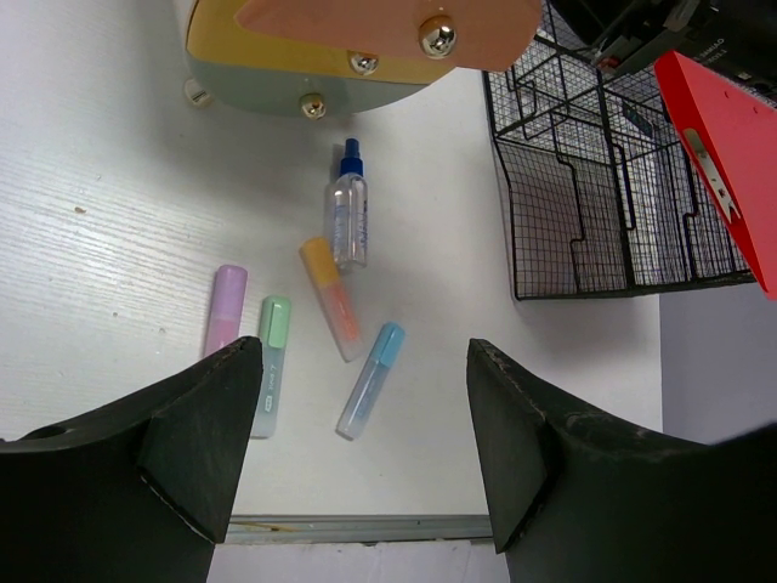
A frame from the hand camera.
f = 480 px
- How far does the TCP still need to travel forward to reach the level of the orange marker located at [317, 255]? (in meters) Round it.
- 0.22 meters
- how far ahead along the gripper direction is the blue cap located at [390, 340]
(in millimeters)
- 182 millimeters
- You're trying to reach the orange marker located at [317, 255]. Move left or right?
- left
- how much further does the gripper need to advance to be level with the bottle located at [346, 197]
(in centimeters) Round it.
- 28 centimeters
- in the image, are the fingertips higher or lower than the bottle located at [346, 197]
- lower
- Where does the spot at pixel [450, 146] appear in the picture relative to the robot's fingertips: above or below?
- above
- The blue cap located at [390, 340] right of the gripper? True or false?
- true
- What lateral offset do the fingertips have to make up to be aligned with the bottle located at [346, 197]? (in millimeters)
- left 28 millimeters
